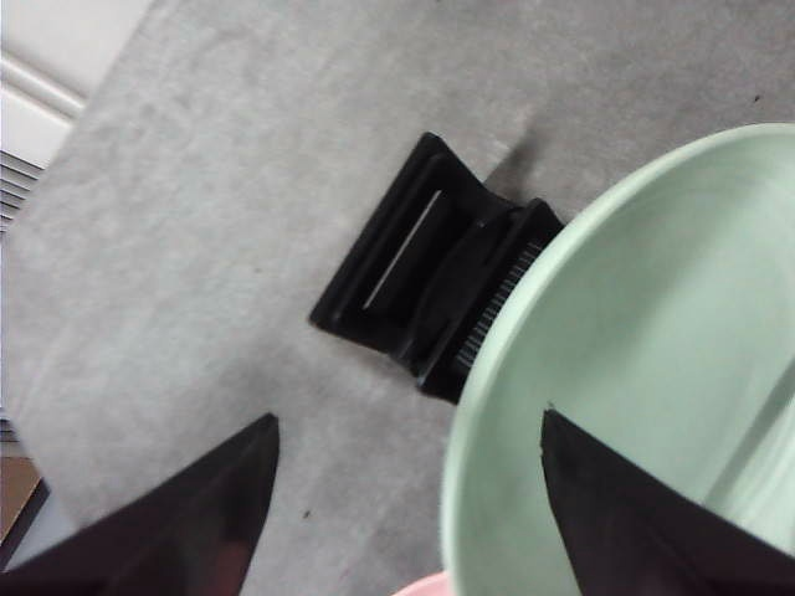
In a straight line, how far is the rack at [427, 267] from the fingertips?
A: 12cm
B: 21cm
B
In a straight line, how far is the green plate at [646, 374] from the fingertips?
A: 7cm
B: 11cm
B
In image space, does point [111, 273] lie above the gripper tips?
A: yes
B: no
A
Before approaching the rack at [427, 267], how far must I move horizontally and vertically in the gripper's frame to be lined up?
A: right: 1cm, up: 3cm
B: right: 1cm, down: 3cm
B
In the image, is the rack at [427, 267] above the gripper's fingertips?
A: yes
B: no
A
